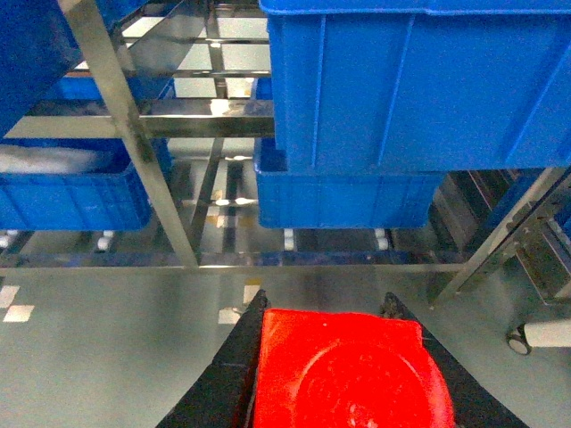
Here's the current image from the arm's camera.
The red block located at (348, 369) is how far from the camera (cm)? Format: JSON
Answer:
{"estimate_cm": 6.4}
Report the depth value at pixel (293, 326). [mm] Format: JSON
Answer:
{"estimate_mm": 72}
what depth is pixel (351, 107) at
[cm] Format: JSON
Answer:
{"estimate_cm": 31.5}
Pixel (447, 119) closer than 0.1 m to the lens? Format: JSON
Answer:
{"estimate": false}
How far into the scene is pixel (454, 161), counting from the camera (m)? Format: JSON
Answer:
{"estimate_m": 0.367}
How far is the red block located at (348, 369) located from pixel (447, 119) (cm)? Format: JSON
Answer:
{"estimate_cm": 32.0}
